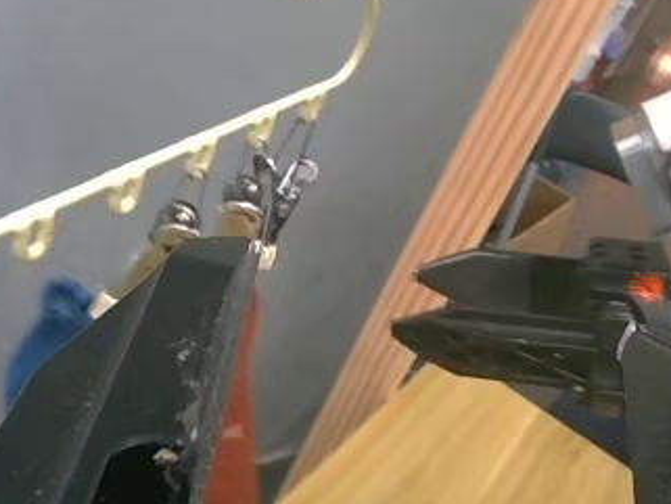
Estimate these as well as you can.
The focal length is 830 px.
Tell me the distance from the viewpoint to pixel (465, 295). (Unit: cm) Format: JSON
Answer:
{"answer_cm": 29.7}
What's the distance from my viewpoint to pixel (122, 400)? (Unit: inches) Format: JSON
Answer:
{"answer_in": 2.6}
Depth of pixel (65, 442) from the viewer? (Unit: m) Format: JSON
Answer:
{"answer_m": 0.063}
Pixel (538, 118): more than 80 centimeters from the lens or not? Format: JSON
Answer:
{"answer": false}
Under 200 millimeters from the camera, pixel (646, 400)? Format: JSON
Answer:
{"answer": true}
